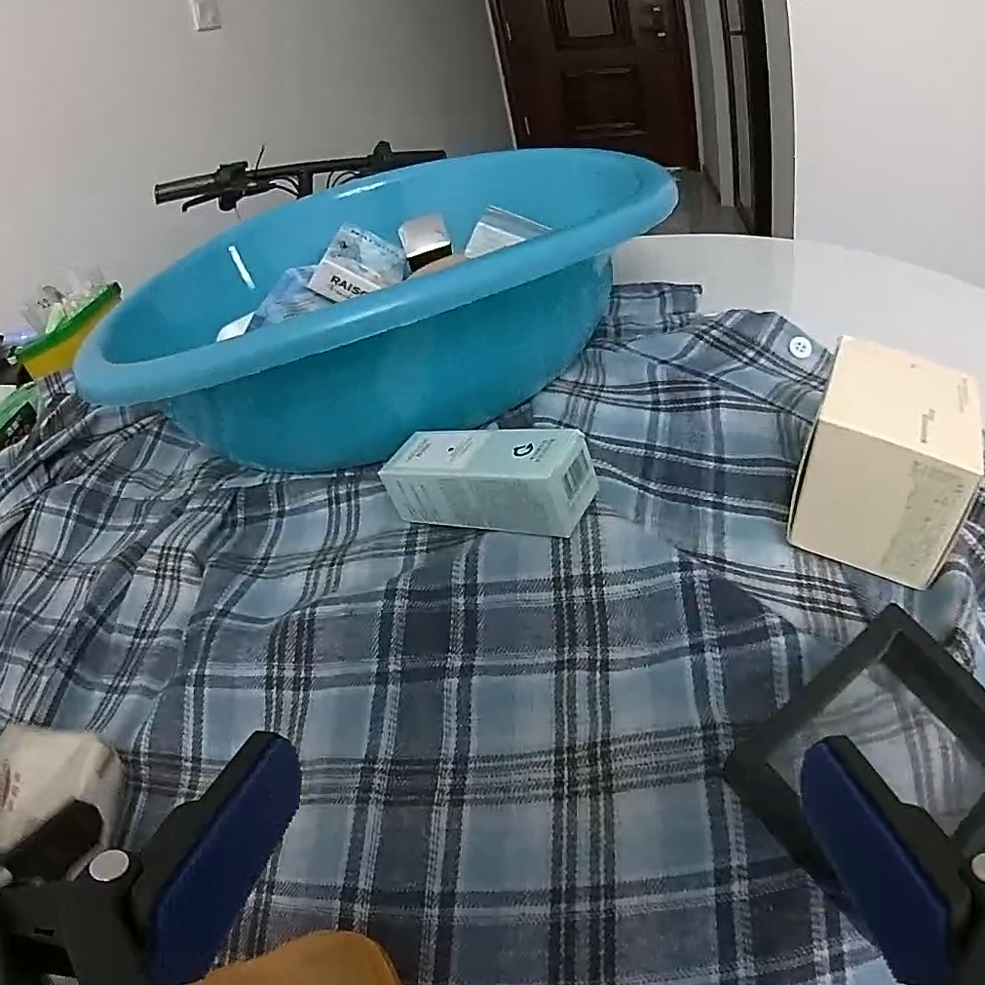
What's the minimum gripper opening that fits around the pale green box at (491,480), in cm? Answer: Best guess: 3.7 cm.
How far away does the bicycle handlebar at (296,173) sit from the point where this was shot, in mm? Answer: Roughly 737 mm from the viewpoint.
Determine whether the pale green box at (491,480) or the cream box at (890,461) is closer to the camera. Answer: The cream box is in front.
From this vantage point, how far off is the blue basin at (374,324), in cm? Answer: It's roughly 17.0 cm from the lens.
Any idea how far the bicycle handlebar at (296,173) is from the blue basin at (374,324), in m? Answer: Around 0.855 m.
